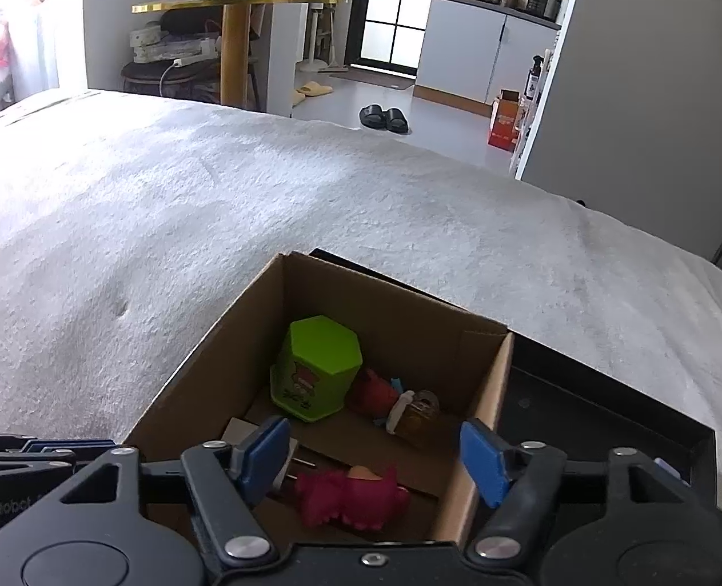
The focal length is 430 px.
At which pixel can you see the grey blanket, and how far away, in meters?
(190, 203), 0.495 meters

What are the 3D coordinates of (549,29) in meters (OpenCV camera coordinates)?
(1.098, -1.605, 2.005)

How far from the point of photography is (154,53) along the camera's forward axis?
129.0 centimetres

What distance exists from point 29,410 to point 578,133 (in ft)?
5.440

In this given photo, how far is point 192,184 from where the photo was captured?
53.6 centimetres

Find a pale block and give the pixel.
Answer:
(243,432)

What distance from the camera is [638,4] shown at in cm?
94.1

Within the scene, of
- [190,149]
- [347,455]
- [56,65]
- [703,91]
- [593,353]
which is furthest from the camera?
[56,65]

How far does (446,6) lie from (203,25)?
1.597 meters

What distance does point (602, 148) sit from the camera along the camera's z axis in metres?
1.323

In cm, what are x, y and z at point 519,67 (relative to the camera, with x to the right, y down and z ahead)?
(95.6, -141.3, 222.8)

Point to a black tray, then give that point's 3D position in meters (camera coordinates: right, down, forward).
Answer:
(591, 403), at (0.199, 0.093, 0.320)

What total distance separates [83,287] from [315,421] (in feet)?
0.915

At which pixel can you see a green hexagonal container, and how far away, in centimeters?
[317, 369], 24.5 centimeters

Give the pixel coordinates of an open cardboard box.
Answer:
[483,403]

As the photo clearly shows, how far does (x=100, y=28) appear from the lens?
1.149m

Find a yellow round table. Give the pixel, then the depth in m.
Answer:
(230, 1), 0.696 m

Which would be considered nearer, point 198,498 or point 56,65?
point 198,498

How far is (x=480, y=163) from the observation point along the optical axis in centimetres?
187.3

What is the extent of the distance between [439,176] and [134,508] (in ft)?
2.104

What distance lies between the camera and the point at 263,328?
10.36 inches

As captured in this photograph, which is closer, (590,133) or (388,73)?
(590,133)

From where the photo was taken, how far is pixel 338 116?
2.133m
